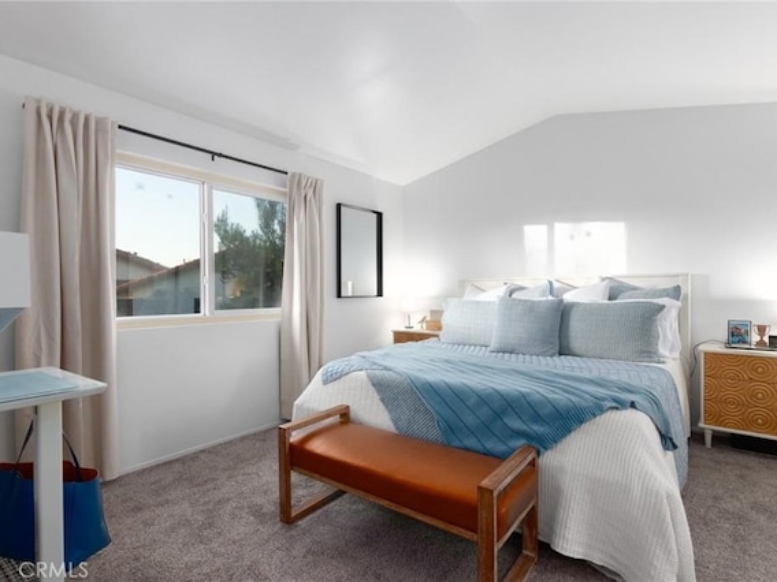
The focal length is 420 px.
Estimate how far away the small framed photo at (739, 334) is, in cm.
294.9
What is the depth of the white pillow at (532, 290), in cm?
342.0
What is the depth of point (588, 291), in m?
3.209
